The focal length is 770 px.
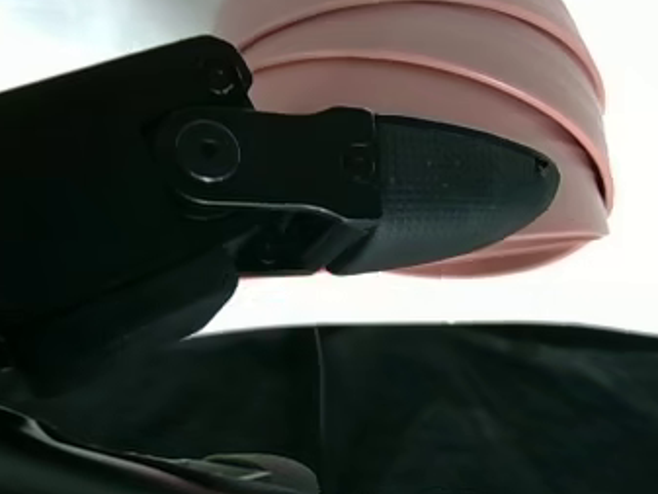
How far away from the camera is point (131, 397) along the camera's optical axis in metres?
0.865

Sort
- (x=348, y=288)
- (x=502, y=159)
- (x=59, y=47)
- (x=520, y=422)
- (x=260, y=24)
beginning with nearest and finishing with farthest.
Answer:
(x=502, y=159)
(x=260, y=24)
(x=59, y=47)
(x=348, y=288)
(x=520, y=422)

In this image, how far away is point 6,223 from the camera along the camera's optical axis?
7.9cm

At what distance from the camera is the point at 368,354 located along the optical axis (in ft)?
2.681

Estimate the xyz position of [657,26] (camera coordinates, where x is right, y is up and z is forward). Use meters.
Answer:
(0.123, 0.083, 0.291)

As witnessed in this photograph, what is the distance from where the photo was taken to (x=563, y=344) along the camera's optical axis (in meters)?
0.827

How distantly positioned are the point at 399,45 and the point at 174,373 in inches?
29.30

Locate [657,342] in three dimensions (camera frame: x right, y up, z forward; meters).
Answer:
(0.374, -0.108, 0.849)

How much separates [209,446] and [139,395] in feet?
0.336

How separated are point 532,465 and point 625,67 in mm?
578

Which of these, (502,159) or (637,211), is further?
(637,211)

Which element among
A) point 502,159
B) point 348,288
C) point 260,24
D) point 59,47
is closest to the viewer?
point 502,159

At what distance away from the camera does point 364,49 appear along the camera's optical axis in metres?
0.163

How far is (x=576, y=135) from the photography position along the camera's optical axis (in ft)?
0.571

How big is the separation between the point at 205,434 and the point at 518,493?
1.123ft

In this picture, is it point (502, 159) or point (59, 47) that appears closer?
point (502, 159)

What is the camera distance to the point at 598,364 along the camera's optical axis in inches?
32.61

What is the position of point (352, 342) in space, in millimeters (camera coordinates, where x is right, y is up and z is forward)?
(25, -103, 822)

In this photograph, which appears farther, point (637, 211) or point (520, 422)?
point (520, 422)

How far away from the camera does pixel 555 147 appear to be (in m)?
0.172

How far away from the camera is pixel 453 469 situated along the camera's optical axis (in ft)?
2.575

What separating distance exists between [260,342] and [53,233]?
77.2cm
